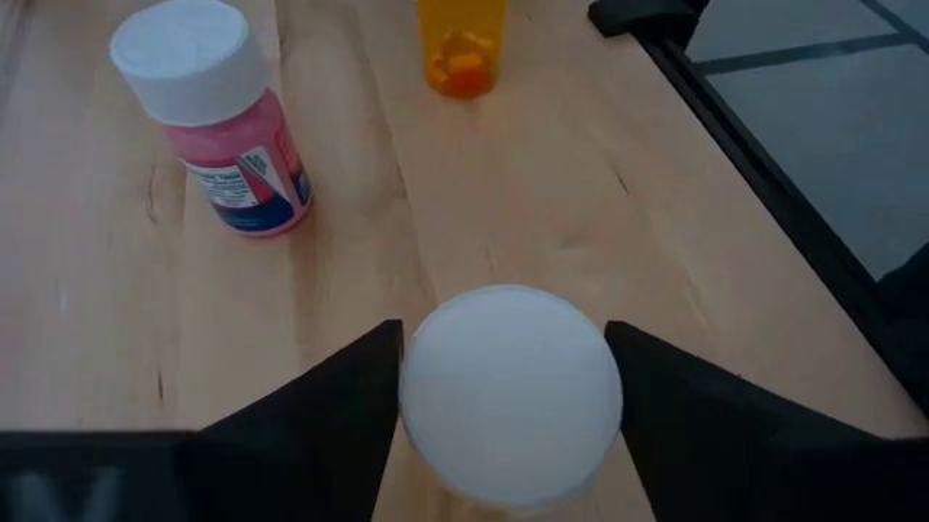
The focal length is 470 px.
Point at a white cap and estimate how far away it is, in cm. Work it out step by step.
Pixel: (508, 389)
Opposite edges: (411, 343), (608, 450)
Apparent size = sqrt((608 - 411)^2 + (450 - 343)^2) = 224 px
Actual size ≈ 4.3 cm
Distance = focal length * actual size / apparent size = 470 * 4.3 / 224 = 9.0 cm
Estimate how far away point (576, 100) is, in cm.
24.1
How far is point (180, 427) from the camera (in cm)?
15.0
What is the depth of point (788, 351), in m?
0.170
